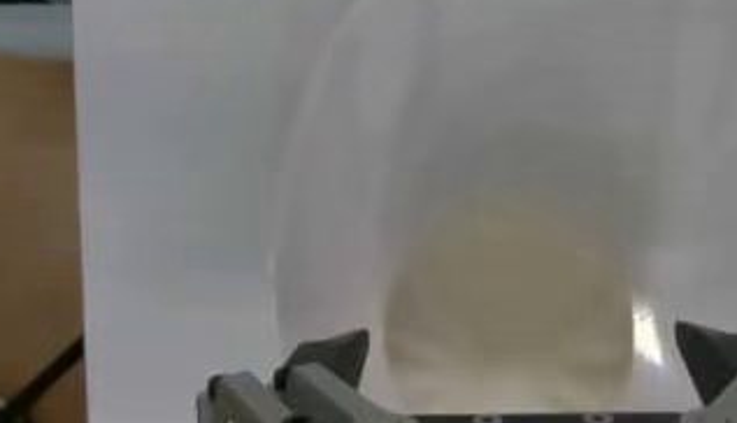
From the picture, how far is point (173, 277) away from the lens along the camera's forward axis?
0.28 metres

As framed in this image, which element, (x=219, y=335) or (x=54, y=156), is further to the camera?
(x=54, y=156)

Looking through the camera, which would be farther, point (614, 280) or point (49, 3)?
point (49, 3)

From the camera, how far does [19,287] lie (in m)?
1.14

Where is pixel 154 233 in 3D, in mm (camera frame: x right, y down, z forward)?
(-72, 7, 277)

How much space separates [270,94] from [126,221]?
68 mm

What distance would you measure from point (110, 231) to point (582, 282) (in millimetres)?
162

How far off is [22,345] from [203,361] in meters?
0.98

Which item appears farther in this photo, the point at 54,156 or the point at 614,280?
the point at 54,156

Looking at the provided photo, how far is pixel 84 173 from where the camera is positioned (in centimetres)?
27.9

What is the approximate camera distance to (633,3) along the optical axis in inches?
8.60

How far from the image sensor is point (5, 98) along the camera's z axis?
1.09 metres

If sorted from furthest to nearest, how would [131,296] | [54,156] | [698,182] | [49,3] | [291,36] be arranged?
[54,156]
[49,3]
[131,296]
[291,36]
[698,182]

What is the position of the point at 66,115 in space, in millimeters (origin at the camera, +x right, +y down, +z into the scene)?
(-392, -129, 1073)

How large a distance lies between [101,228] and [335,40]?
0.366 feet

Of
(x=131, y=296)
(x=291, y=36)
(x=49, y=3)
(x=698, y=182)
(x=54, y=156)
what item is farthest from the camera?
(x=54, y=156)

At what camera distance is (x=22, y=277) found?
113.8cm

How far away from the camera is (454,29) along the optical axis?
22.7cm

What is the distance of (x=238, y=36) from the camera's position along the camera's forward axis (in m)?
0.26

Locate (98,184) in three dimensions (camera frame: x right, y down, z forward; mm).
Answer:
(-91, -10, 279)

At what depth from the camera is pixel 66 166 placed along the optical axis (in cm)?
108.8

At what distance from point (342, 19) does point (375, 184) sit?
5.2 cm

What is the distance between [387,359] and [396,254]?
0.125 ft
